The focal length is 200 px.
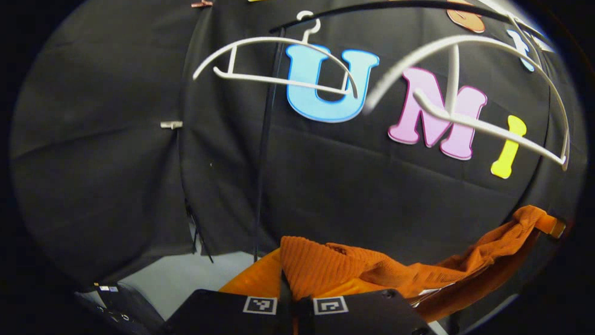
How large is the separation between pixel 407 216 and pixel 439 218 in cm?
14.2

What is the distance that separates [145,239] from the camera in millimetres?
696

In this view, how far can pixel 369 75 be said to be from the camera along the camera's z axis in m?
0.53

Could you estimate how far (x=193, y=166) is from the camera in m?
0.80

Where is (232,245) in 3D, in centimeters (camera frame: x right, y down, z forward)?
(-39.4, 55.6, 105.4)

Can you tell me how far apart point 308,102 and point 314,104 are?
26 mm

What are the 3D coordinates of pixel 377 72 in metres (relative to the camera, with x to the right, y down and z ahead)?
(0.263, -0.346, 0.518)

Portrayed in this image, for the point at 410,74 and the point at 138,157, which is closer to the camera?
the point at 410,74

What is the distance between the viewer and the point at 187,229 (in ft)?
2.92

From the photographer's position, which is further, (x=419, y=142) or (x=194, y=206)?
(x=194, y=206)

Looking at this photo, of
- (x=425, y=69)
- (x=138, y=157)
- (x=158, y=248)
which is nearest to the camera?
(x=425, y=69)

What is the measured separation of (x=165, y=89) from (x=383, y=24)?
88.1cm

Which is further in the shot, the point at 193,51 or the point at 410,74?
the point at 193,51

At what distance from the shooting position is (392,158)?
589 mm

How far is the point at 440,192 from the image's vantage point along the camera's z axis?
542 millimetres

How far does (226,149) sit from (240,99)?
259 millimetres

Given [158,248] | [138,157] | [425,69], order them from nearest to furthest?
[425,69]
[138,157]
[158,248]

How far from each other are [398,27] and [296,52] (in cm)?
40.2

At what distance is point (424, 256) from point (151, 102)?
4.494ft

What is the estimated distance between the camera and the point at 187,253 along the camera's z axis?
0.93m

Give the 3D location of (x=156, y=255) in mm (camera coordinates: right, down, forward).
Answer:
(-796, 590, 767)

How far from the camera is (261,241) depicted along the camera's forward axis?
95.0 cm

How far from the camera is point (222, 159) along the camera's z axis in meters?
0.83
